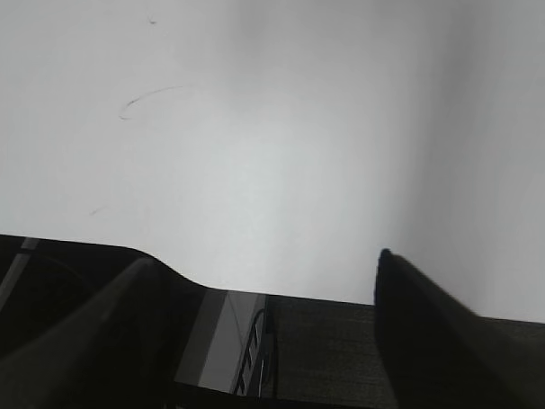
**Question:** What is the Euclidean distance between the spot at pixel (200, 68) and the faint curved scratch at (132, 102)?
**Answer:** 1.8 inches

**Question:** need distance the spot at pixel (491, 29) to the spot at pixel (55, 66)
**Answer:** 9.6 inches

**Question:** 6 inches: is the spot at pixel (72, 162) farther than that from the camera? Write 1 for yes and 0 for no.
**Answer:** 1

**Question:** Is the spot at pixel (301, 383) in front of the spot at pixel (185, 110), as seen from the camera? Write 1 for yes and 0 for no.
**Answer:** 0

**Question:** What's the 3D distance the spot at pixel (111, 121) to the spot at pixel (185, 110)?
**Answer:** 1.8 inches

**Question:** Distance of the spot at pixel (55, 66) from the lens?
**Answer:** 10.0 inches

